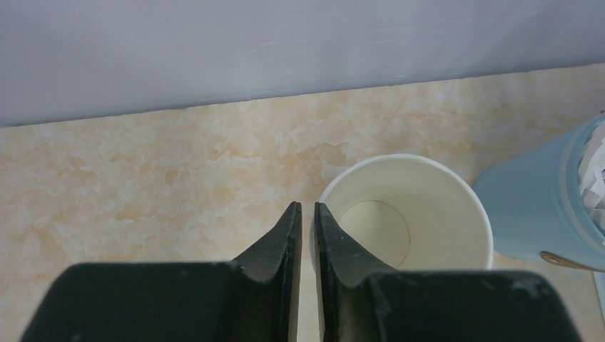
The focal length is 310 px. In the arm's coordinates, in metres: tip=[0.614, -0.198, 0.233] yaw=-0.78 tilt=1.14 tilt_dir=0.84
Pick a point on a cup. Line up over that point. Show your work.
Cup: pixel (402, 203)
Going straight down, the gripper lands at: (326, 237)
Error right in the picture ≈ 0.059 m
Error up in the picture ≈ 0.015 m
Picture right, in the arm's axes = (cos(yaw), sin(yaw)) = (cos(-0.78), sin(-0.78)) = (0.711, -0.703)
Picture up, in the arm's axes = (-sin(yaw), cos(yaw)) = (0.703, 0.711)
Move = error right * picture right + error up * picture up = 0.059 * (0.711, -0.703) + 0.015 * (0.703, 0.711) = (0.052, -0.031) m
New position = tip + move = (0.614, -0.198) + (0.052, -0.031) = (0.666, -0.229) m
Length of the move = sqrt(0.052^2 + (-0.031)^2) = 0.061 m
Already lined up (within 0.02 m)? 0.061 >= 0.02, so no
